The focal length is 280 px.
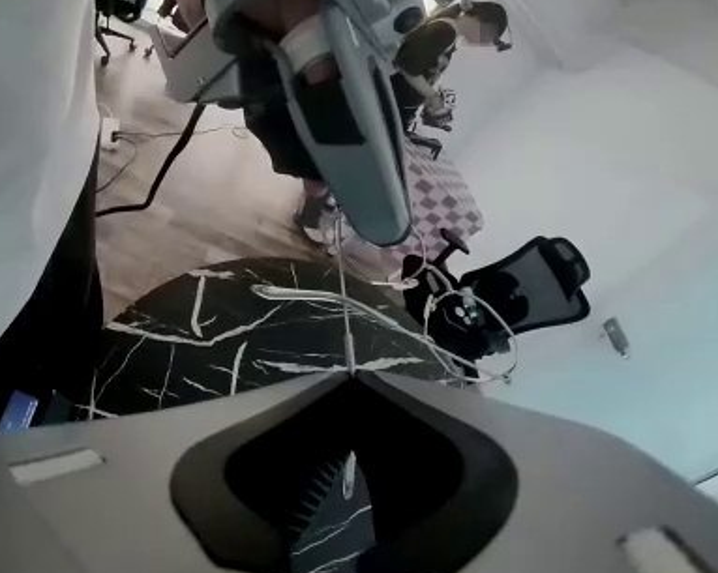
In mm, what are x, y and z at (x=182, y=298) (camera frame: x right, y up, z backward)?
(-265, -26, -393)

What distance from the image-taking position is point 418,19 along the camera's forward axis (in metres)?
0.111

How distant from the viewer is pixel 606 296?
1.253 meters

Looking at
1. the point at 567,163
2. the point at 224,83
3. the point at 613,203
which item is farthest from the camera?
the point at 567,163

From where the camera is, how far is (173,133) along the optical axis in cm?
134.5

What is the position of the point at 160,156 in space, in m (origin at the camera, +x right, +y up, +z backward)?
(-1.092, 0.669, -1.246)

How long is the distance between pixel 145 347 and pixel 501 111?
3.068 meters

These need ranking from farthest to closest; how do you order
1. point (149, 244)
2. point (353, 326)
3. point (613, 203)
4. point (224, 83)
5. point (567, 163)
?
1. point (567, 163)
2. point (613, 203)
3. point (149, 244)
4. point (353, 326)
5. point (224, 83)

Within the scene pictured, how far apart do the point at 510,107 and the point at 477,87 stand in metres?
0.381

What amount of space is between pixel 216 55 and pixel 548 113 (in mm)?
2672

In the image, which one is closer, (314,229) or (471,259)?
(314,229)

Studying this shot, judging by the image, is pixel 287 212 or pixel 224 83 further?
pixel 287 212

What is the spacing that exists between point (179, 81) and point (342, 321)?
0.494 m

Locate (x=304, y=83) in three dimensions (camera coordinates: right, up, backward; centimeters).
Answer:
(-2.3, 8.3, -9.7)

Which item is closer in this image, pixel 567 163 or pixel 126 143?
pixel 126 143

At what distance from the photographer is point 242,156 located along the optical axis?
5.404 ft

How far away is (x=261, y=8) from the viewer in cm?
8.1

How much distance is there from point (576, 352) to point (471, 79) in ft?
7.970

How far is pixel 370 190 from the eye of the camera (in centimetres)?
11.4

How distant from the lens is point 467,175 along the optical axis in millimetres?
2396

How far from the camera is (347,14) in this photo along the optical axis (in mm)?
83

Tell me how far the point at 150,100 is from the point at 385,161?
6.997ft

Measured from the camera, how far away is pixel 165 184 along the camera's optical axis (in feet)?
3.982
